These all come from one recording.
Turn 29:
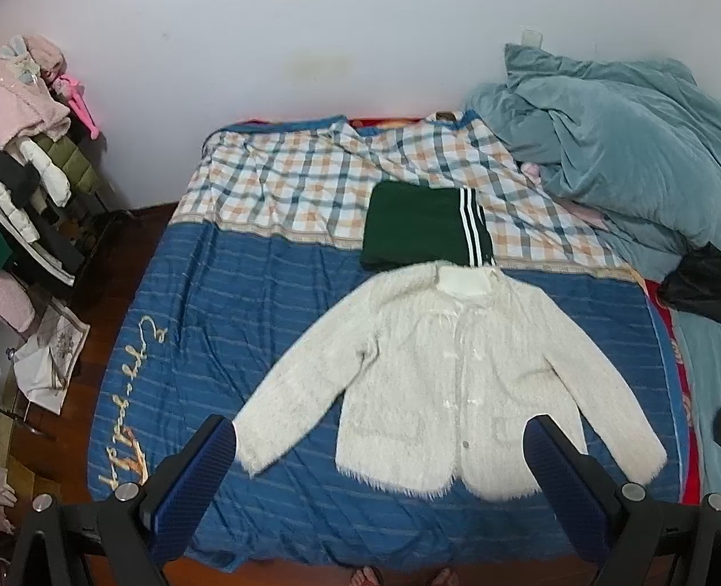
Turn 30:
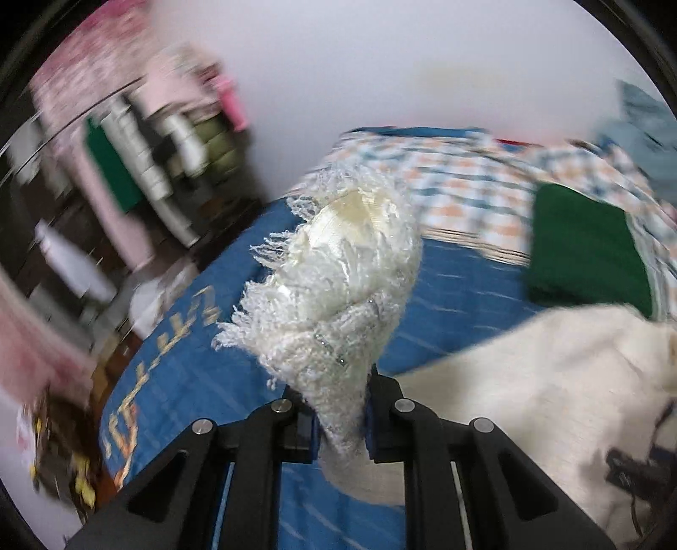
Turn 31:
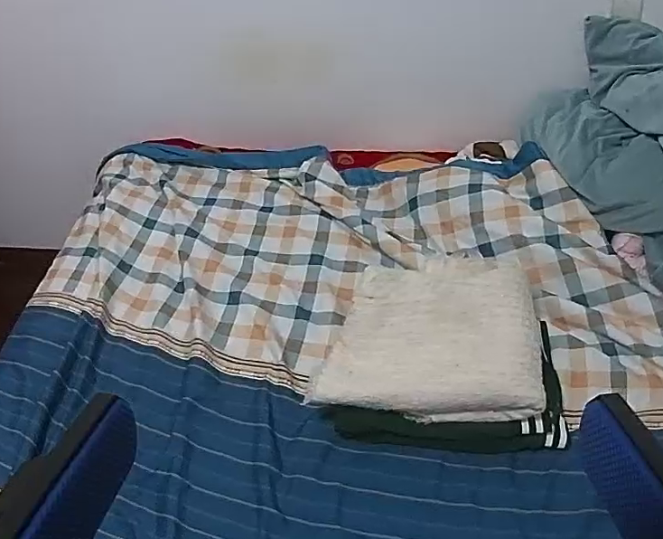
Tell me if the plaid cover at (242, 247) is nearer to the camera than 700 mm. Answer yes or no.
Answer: No
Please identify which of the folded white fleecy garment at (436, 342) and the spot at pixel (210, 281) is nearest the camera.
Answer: The folded white fleecy garment at (436, 342)
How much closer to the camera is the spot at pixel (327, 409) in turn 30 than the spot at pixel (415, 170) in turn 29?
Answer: 1024 mm
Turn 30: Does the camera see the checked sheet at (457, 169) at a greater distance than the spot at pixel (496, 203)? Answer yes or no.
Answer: Yes
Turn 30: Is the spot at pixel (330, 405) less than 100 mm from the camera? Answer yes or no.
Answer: Yes
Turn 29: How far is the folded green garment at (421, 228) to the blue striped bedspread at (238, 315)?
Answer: 517 mm
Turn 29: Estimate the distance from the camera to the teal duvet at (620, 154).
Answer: 705 mm
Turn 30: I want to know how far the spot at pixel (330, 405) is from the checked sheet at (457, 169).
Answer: 714 mm
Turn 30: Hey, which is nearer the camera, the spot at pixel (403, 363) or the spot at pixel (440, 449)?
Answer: The spot at pixel (440, 449)
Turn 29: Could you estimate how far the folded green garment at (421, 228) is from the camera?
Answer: 898 mm
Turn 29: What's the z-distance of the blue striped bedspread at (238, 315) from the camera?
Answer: 846 mm
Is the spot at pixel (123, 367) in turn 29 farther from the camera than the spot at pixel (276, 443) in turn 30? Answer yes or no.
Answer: Yes
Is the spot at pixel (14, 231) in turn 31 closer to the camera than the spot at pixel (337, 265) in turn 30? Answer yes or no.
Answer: No
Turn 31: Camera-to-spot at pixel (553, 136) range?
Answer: 1125 mm
